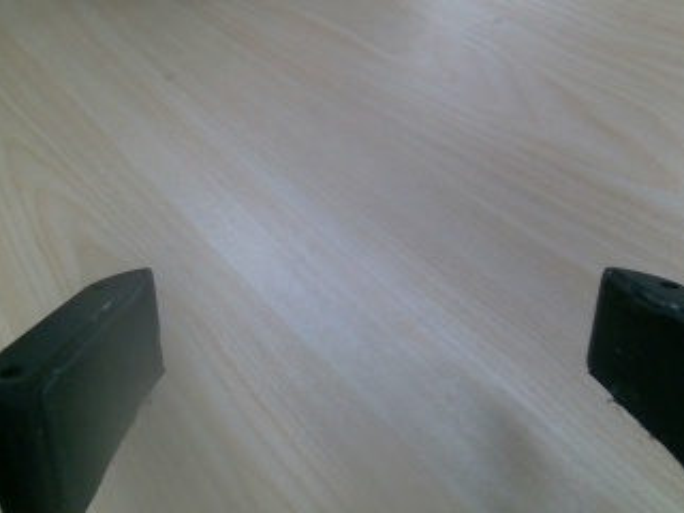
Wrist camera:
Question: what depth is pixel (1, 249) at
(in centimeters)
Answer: 18.7 cm

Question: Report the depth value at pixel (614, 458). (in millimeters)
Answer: 127 mm

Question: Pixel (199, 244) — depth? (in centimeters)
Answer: 17.7 cm

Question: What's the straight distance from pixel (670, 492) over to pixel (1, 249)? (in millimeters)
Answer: 244 mm

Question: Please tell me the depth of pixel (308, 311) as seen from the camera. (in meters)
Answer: 0.159 m

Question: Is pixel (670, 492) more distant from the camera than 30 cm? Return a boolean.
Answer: false

